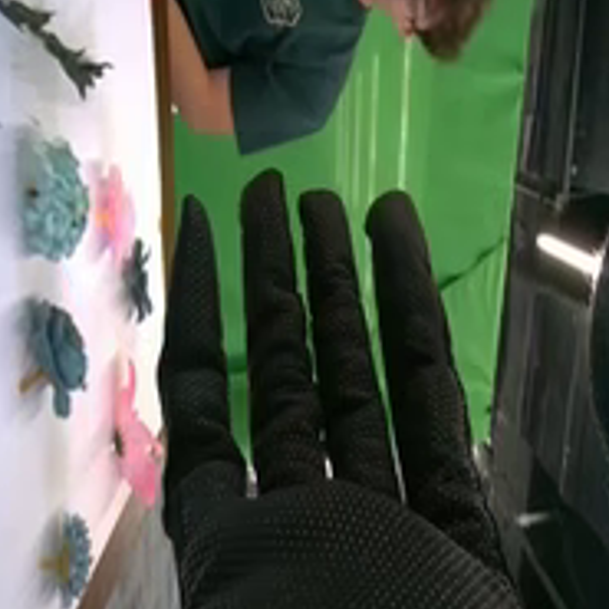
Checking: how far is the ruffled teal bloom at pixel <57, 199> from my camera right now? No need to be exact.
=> Its depth is about 24 centimetres.
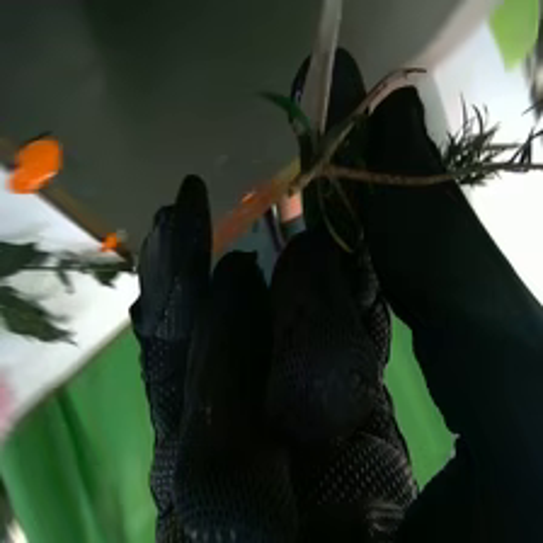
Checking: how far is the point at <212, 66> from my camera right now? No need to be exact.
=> Its depth is about 14 centimetres.
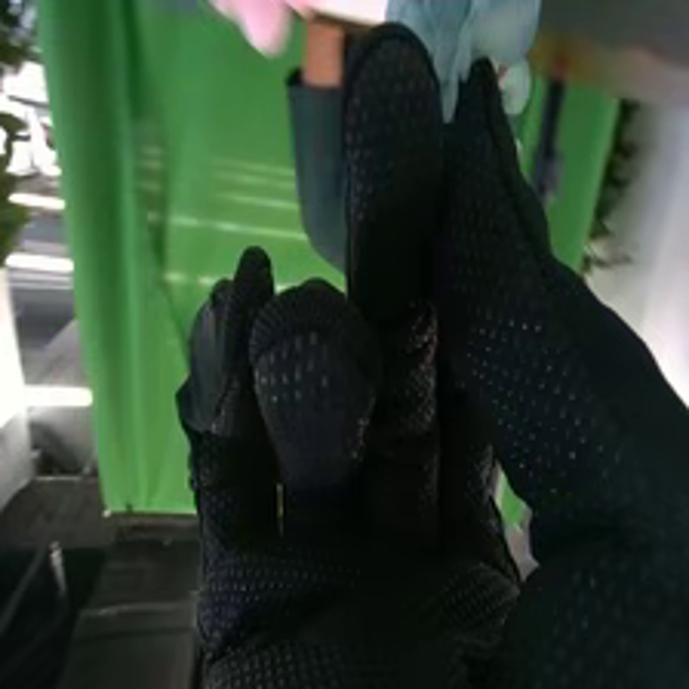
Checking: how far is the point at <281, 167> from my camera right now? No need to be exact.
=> Its depth is about 122 centimetres.
